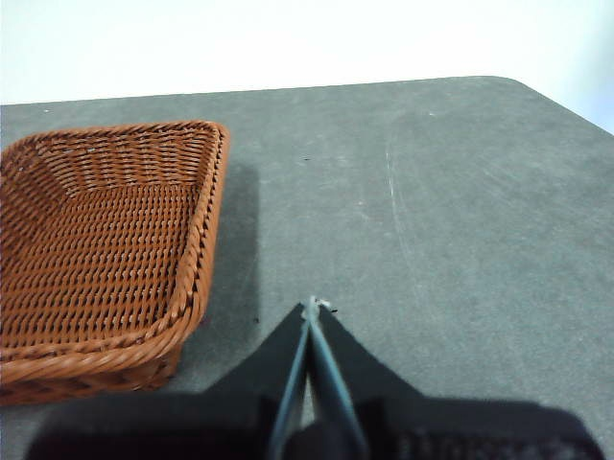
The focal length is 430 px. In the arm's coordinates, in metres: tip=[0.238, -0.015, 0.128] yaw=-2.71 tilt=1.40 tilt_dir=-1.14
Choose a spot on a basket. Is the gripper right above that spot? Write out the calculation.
Basket: at (111, 208)
Where the gripper would land: below the image
Gap right in the image ~ -0.182 m
Gap up in the image ~ 0.251 m
Image right, in the arm's axes = (cos(yaw), sin(yaw)) = (cos(-2.71), sin(-2.71)) = (-0.908, -0.418)
Image up, in the arm's axes = (-sin(yaw), cos(yaw)) = (0.418, -0.908)
Move = gap right * image right + gap up * image up = -0.182 * (-0.908, -0.418) + 0.251 * (0.418, -0.908) = (0.270, -0.152) m
Target = tip + move = (0.238, -0.015) + (0.270, -0.152) = (0.508, -0.167) m
Length of the move = sqrt(0.270**2 + (-0.152)**2) = 0.310 m
Lined up (within 0.02 m)? 0.310 >= 0.02, so no
